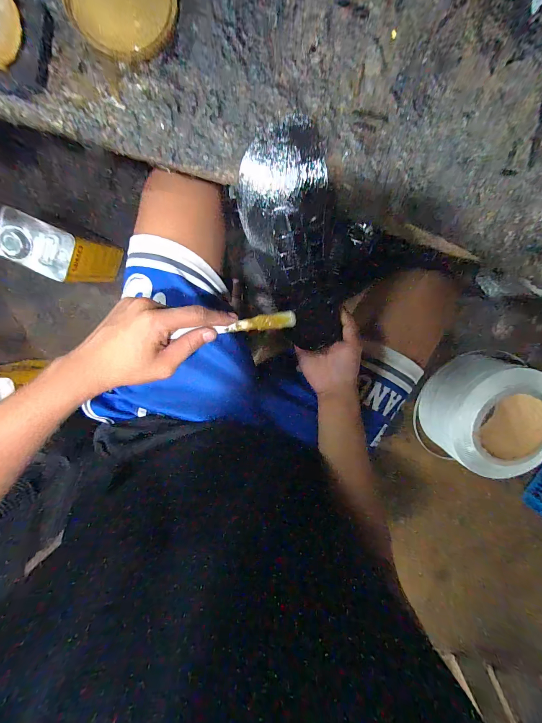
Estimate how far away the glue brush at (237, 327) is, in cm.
31.7
